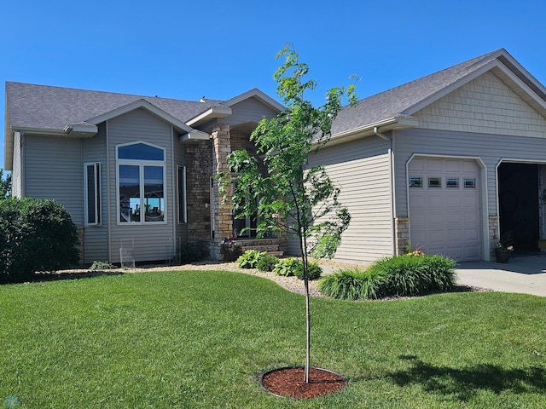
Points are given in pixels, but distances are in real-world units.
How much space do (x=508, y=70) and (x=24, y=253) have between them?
44.4ft

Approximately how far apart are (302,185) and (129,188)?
31.1 ft

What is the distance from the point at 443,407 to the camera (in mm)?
3480

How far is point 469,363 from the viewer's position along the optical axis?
4.46m

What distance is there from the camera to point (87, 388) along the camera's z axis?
3.76m

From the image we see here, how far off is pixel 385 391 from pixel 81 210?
36.3 feet

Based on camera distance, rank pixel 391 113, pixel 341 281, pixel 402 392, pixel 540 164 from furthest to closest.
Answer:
pixel 540 164, pixel 391 113, pixel 341 281, pixel 402 392

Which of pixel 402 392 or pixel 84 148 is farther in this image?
pixel 84 148

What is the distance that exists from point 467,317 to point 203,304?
3.95 metres

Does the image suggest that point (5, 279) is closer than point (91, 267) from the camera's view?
Yes

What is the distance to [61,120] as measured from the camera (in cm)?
1255

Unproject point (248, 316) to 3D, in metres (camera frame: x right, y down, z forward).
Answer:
(-0.35, 1.63, 6.27)

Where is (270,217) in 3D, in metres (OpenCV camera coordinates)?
(-0.03, 0.13, 4.27)

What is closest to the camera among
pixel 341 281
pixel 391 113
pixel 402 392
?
pixel 402 392

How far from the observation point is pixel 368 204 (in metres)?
11.8

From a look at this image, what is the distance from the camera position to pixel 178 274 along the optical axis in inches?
392

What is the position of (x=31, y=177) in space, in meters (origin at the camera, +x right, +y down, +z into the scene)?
(-6.77, -0.75, 12.05)

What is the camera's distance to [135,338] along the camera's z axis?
514 cm

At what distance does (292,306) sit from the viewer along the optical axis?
7027 millimetres

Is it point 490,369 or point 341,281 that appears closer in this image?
point 490,369

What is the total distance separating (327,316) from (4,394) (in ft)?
13.5

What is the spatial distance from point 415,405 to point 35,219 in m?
9.03

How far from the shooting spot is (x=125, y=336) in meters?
5.22
